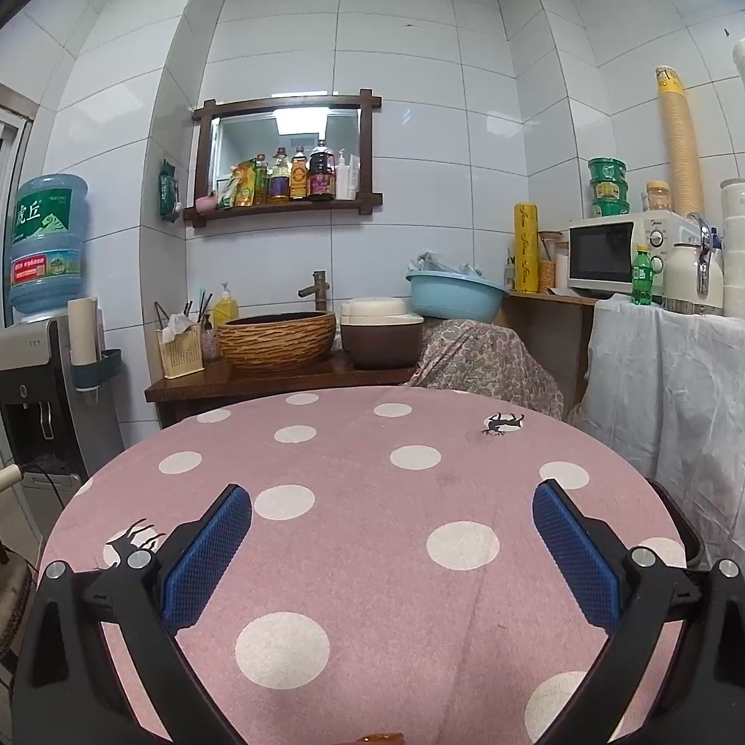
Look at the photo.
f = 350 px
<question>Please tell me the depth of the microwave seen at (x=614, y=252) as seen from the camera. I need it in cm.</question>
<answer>86.1 centimetres.</answer>
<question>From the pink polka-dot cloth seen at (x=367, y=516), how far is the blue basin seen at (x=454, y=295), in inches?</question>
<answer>32.7 inches.</answer>
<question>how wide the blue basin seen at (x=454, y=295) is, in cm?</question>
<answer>14.2 centimetres.</answer>
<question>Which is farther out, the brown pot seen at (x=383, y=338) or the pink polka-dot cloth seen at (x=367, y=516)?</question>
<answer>The brown pot.</answer>
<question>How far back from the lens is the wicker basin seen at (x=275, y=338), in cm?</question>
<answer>91.5 centimetres.</answer>
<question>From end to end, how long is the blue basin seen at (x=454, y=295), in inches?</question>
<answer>11.9 inches.</answer>
